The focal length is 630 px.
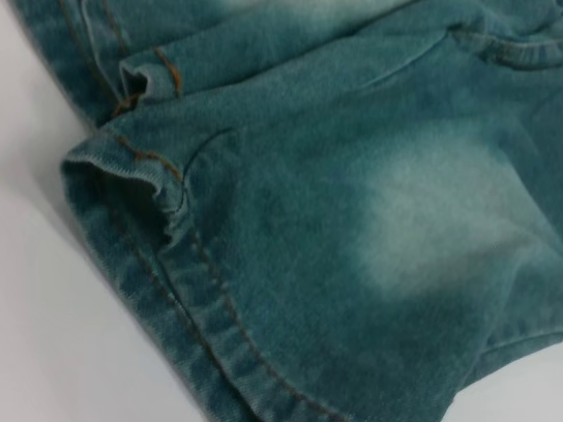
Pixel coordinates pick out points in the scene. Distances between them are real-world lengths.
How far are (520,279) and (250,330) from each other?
176mm

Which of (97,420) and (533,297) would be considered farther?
(533,297)

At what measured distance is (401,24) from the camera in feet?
1.08

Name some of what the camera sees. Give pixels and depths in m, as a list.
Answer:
- leg hem [190,291]: 0.220 m

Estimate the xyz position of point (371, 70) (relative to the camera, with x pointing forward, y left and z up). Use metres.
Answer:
(0.295, -0.041, 0.065)

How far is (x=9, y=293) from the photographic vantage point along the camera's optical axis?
0.19m

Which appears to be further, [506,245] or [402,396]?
[506,245]

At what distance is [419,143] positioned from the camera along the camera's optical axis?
34.0 cm

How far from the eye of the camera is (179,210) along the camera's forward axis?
0.729ft

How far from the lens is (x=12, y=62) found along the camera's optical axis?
0.22m

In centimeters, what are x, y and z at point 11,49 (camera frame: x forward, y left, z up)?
(22.0, 9.3, 5.6)

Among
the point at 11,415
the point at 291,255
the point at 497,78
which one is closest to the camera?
the point at 11,415

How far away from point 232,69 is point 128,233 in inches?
3.20

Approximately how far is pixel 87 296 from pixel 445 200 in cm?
20.7

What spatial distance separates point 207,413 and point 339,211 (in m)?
0.11

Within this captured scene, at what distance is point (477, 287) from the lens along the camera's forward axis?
31.6 cm

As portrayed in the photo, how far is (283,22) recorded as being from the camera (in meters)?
0.29

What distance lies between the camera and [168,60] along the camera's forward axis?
0.738 ft
